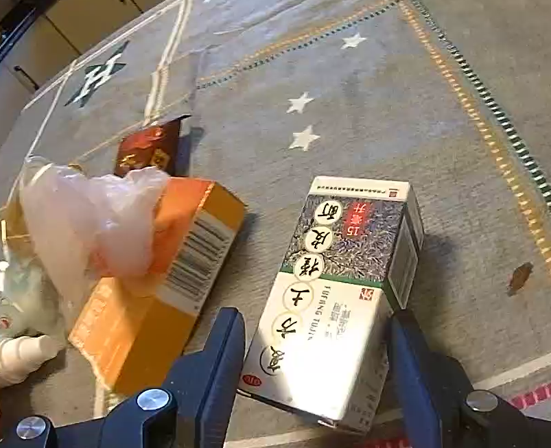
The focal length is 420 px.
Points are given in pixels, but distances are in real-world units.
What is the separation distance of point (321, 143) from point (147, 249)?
3.85 inches

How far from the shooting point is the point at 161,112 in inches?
12.03

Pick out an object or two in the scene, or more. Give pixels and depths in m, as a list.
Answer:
- plastic bag (93,223): 0.149 m
- white carton (344,298): 0.113 m

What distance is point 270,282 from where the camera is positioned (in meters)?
0.175

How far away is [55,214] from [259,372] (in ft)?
0.301

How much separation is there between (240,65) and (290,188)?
0.134m

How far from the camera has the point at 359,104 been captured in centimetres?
20.6

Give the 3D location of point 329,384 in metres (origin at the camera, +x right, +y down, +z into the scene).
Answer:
(0.013, 0.042, 0.103)

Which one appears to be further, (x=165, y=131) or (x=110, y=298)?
(x=165, y=131)

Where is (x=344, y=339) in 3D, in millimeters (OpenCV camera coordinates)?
(18, 31, 107)

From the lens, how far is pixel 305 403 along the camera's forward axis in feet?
0.336

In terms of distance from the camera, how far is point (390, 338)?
111 millimetres

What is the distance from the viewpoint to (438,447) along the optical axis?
0.218 ft

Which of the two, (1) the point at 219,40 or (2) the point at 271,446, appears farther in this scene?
(1) the point at 219,40

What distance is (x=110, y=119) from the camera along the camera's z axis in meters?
0.352

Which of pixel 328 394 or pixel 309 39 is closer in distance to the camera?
pixel 328 394

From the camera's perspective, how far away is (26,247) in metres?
0.217

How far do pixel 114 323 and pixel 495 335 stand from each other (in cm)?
15.3
